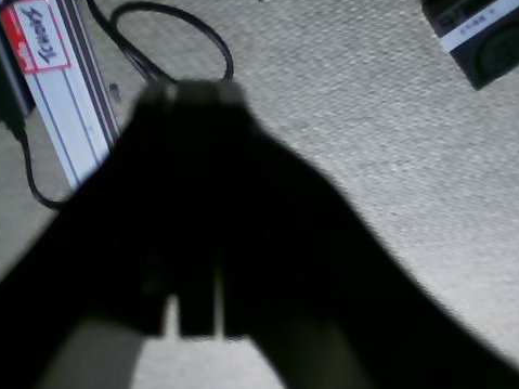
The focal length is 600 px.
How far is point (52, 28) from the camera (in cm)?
58.5
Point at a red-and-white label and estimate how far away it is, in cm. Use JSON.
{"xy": [28, 18], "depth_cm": 57.6}
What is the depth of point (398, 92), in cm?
68.1
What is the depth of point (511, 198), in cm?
76.2
